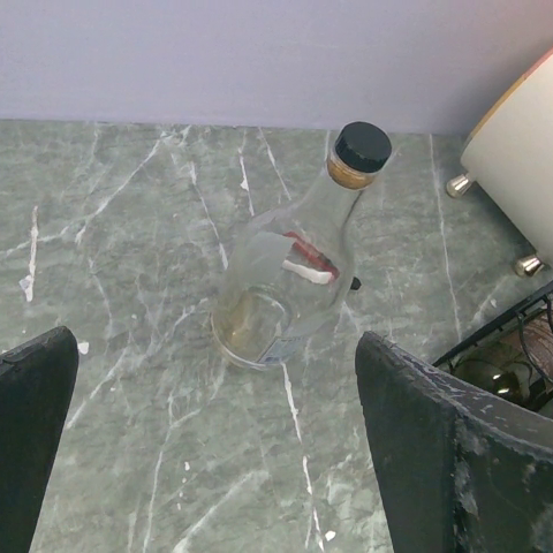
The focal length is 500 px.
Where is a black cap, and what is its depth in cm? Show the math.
Pixel: (363, 146)
Edges: (341, 132), (385, 161)
Apparent size = √((385 - 341)² + (161 - 132)²) = 53 px
True size ≈ 2.7 cm
Depth = focal length × true size / apparent size = 500 × 2.7 / 53 = 25.5 cm
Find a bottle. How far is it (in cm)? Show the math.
Pixel: (288, 275)
Edges: (247, 225), (353, 261)
Apparent size = √((353 - 247)² + (261 - 225)²) = 112 px
True size ≈ 7.8 cm
Depth = focal length × true size / apparent size = 500 × 7.8 / 112 = 34.8 cm
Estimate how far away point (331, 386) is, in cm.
46.4
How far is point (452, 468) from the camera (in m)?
0.084
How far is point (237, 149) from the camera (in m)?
0.583
